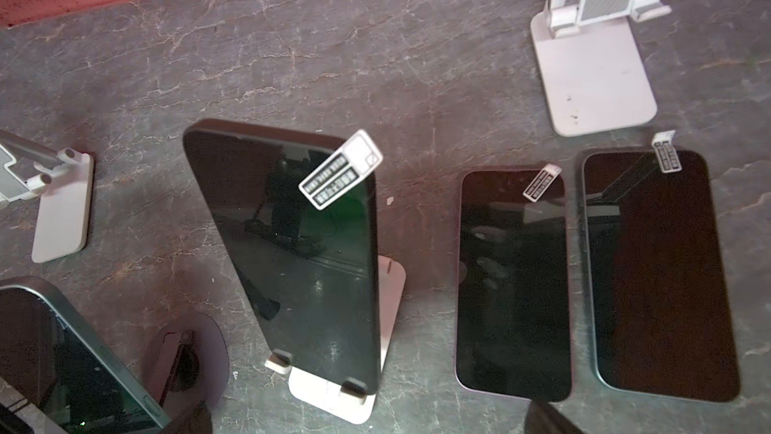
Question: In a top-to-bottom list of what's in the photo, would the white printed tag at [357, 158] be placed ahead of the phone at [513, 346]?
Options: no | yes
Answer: yes

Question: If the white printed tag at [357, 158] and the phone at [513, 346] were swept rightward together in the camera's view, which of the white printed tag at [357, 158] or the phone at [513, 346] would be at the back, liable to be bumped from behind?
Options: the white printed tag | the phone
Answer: the white printed tag

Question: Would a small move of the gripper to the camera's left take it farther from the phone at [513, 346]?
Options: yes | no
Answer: yes

